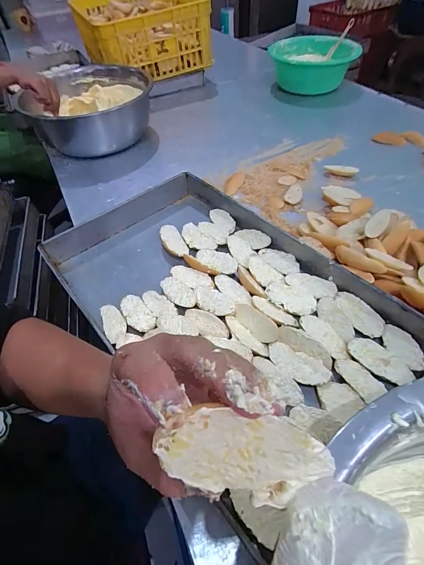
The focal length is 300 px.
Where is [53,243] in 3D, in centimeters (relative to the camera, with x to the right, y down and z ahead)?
(-30.7, -7.5, 57.9)

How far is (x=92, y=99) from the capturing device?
0.951 meters

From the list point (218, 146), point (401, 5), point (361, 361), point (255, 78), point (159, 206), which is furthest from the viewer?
point (401, 5)

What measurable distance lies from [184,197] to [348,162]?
433 mm

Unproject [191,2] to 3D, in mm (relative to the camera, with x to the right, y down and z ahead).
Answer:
(-65, -905, 964)

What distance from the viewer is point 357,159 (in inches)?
30.28

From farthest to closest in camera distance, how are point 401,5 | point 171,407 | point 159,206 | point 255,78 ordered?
point 401,5 > point 255,78 > point 159,206 > point 171,407

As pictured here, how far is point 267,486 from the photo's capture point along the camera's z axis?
0.143m

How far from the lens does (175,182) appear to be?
26.80 inches

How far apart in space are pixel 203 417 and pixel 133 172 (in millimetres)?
809

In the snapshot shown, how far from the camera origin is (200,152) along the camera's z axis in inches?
33.48

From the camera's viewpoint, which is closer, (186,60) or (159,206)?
(159,206)

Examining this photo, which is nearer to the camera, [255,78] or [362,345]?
[362,345]

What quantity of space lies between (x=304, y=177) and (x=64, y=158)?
2.261 ft

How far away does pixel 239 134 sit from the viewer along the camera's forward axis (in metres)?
0.907

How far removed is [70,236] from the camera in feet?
1.942

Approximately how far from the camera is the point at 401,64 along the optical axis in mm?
1880

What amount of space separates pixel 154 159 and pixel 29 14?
5.904ft

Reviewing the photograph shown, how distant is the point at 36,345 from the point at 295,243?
16.78 inches

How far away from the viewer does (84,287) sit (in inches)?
22.73

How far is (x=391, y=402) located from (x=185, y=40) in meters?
1.288

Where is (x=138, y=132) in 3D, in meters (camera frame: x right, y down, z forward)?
(-0.218, -0.443, 0.881)

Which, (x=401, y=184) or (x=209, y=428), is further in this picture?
(x=401, y=184)
